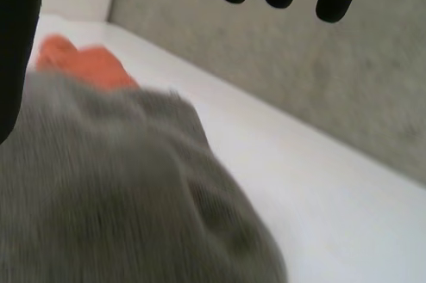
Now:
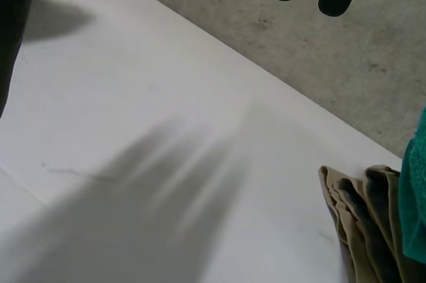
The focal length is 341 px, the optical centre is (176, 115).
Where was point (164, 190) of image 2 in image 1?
out of view
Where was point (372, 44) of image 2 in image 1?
out of view
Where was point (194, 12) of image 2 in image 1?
[325, 123]
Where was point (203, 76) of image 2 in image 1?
[369, 216]
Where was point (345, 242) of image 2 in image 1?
out of view
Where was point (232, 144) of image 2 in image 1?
out of view
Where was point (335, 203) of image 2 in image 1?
out of view
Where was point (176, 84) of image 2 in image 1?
[351, 236]
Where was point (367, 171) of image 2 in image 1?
out of view
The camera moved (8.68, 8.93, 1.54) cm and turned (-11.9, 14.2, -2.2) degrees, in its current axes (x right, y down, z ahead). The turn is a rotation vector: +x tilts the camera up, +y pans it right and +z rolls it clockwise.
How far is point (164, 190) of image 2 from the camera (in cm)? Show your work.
In image 1: out of view, so can't triangulate
Estimated depth ≈ 24.3 cm
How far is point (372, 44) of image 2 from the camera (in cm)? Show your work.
In image 1: out of view, so can't triangulate
Estimated depth ≈ 57.7 cm
